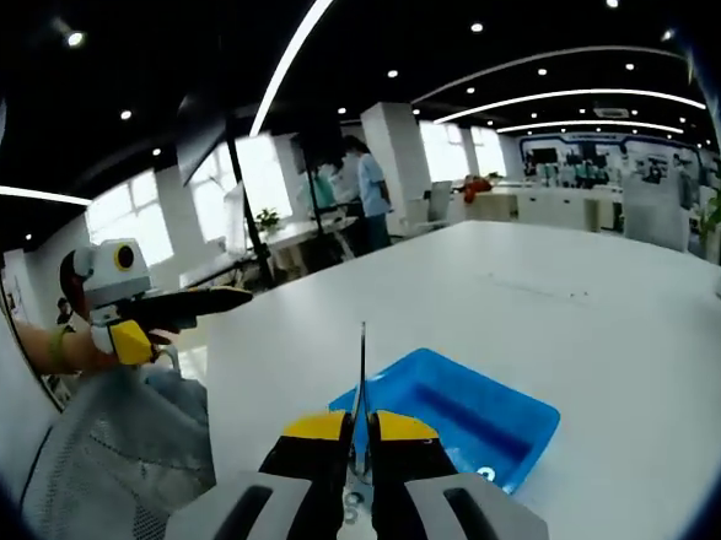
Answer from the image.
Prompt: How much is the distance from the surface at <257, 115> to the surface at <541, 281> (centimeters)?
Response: ~369.1 centimeters.

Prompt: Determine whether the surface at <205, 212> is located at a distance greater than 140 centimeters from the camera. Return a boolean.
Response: True

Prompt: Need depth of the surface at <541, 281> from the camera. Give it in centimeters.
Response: ~43.5 centimeters.

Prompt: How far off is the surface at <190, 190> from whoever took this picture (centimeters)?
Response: ~333.7 centimeters.

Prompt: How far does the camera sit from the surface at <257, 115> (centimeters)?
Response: ~287.7 centimeters.

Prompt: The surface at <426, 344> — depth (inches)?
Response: ~13.8 inches.

